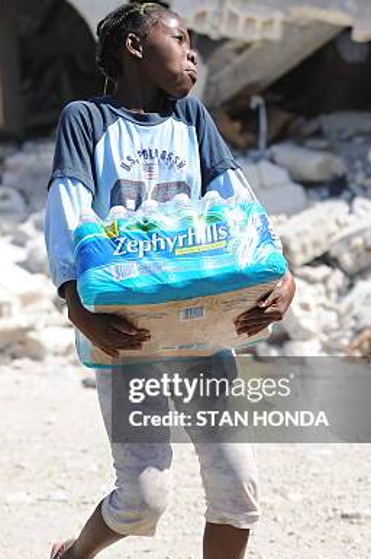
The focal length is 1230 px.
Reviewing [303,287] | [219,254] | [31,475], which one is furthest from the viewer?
[303,287]

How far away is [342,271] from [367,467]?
3233 mm

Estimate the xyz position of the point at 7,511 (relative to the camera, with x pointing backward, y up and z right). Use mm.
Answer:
(-4580, -862, -659)

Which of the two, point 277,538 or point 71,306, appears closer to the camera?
point 71,306

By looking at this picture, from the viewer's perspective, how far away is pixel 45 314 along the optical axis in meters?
7.88

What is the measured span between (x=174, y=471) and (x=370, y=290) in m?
2.90

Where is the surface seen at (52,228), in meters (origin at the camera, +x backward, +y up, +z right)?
(-2.71, 0.11, -0.29)

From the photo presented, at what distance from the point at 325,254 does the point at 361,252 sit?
15.1 inches

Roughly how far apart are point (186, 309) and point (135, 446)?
16.4 inches

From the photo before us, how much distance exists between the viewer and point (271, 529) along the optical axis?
426 centimetres

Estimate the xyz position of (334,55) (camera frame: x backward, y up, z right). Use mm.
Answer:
(-12209, 2230, 1479)

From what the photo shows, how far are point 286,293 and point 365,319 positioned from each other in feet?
14.7

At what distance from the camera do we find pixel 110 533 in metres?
2.91

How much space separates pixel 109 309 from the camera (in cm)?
256

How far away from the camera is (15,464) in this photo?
17.2ft

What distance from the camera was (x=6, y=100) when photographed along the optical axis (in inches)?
473

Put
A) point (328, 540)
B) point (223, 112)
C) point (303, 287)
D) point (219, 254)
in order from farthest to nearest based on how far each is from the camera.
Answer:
point (223, 112) > point (303, 287) > point (328, 540) > point (219, 254)

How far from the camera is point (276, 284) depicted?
2.65 m

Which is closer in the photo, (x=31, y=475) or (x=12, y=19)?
(x=31, y=475)

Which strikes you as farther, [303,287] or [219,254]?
[303,287]

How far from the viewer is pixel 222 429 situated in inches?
110

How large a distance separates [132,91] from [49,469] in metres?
2.61

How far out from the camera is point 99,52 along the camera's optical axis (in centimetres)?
300
